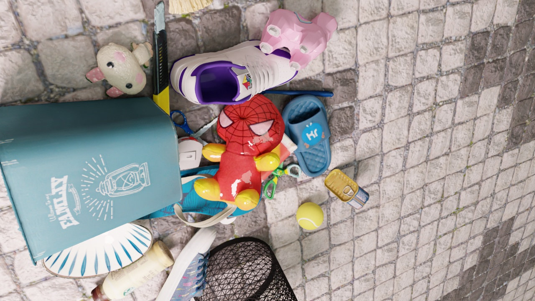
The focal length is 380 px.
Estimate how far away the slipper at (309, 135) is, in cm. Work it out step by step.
Edges: (298, 96), (316, 176)
Actual size across the view ~ 17.8 cm
Apparent size = sqrt((316 - 298)**2 + (176 - 96)**2) = 82 px
Distance from the camera = focal length * actual size / apparent size = 380 * 17.8 / 82 = 82.5 cm
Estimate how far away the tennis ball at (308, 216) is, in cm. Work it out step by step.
Edges: (310, 201), (310, 230)
Actual size across the view ~ 6.8 cm
Apparent size = 230 - 201 = 29 px
Distance from the camera = focal length * actual size / apparent size = 380 * 6.8 / 29 = 89.1 cm
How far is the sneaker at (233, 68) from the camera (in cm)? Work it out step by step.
Edges: (171, 85), (290, 55)
Actual size across the view ~ 21.3 cm
Apparent size = sqrt((290 - 171)**2 + (85 - 55)**2) = 123 px
Distance from the camera = focal length * actual size / apparent size = 380 * 21.3 / 123 = 65.8 cm
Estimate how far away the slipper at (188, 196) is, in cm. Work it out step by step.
Edges: (139, 219), (251, 209)
Actual size across the view ~ 22.1 cm
Apparent size = sqrt((251 - 139)**2 + (219 - 209)**2) = 112 px
Distance from the camera = focal length * actual size / apparent size = 380 * 22.1 / 112 = 75.0 cm
